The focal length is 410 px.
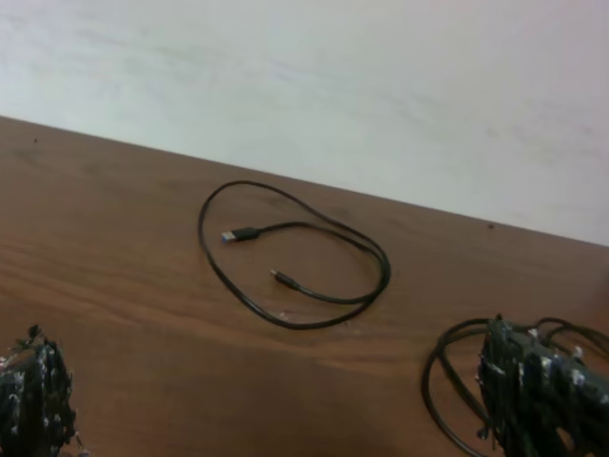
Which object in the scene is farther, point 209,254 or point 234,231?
point 234,231

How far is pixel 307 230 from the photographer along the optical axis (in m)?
0.50

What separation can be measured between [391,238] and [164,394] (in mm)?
354

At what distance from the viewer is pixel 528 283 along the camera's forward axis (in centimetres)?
52.4

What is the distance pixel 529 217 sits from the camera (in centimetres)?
67.2

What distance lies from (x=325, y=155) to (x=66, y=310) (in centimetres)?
41.3

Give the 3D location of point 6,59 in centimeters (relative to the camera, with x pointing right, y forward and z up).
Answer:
(-41.2, 52.8, 23.6)

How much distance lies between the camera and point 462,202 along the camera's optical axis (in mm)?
657

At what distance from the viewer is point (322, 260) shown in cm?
45.3

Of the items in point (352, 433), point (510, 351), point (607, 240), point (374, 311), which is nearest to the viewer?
point (510, 351)

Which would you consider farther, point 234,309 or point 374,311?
point 374,311

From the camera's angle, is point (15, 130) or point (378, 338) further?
point (15, 130)

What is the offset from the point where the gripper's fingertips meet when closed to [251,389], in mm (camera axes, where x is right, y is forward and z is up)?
(-28, 196, -80)

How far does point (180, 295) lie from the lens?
0.35 m

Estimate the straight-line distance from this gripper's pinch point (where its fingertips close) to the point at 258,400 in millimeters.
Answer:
209

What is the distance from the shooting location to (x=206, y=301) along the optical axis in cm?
35.3

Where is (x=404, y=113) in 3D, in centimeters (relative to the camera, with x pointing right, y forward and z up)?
(13.7, 58.6, 15.9)

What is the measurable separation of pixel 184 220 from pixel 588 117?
0.56m

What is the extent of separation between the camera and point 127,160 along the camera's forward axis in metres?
0.54

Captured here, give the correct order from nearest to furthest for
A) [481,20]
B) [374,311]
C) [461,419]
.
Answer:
1. [461,419]
2. [374,311]
3. [481,20]

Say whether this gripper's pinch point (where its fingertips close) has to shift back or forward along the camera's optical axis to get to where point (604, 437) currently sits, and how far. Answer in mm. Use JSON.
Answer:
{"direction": "back", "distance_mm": 30}

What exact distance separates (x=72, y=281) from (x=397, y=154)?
46.2 cm

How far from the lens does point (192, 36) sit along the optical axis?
1.719 ft

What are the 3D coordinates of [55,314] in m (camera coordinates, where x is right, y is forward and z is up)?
(-0.191, 0.298, -0.066)

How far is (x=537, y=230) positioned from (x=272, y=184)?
1.403 ft

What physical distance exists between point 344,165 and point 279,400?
403mm

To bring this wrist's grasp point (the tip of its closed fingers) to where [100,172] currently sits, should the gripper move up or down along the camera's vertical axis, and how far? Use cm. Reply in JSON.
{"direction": "up", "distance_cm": 10.6}
